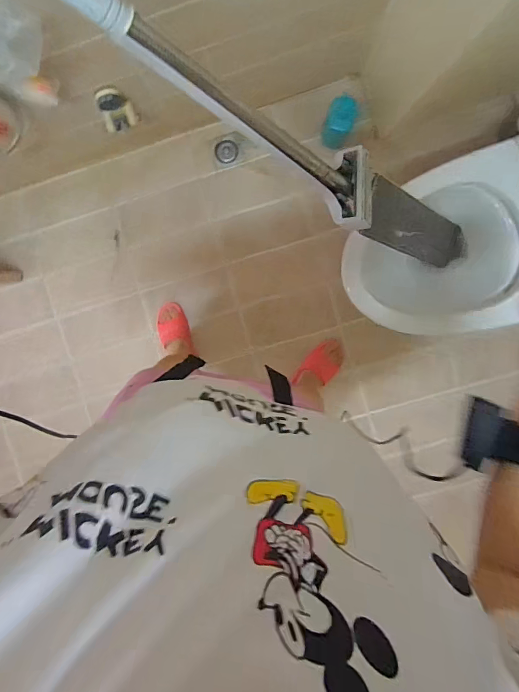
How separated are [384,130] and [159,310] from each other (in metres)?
0.892

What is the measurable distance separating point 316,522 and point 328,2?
3.237 feet

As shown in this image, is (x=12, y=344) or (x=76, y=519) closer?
(x=76, y=519)

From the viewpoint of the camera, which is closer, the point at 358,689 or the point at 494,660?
the point at 358,689

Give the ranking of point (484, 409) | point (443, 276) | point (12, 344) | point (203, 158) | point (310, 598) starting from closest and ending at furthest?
point (310, 598) < point (484, 409) < point (443, 276) < point (203, 158) < point (12, 344)

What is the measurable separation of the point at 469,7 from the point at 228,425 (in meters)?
1.263

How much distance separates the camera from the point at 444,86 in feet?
3.443

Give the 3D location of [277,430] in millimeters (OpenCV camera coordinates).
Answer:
(12, 57, 302)

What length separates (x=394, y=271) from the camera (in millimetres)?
1118

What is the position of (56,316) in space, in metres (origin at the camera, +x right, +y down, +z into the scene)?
(-0.687, -0.108, 1.320)

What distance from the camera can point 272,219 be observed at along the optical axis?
1.235 metres

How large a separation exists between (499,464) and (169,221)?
1.114m

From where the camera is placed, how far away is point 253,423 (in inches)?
11.78

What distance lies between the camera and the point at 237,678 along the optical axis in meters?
0.188

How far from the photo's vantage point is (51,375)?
52.06 inches

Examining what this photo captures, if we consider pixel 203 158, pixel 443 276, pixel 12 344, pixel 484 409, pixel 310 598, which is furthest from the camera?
pixel 12 344

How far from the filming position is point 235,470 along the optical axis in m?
0.267

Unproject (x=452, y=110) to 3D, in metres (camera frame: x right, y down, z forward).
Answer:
(0.562, -0.689, 1.082)

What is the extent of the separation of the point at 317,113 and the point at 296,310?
63.3 centimetres

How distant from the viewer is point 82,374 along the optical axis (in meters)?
1.311

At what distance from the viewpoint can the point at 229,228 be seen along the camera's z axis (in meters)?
1.261

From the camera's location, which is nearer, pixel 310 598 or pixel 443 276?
pixel 310 598

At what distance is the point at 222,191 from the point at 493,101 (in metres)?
0.823
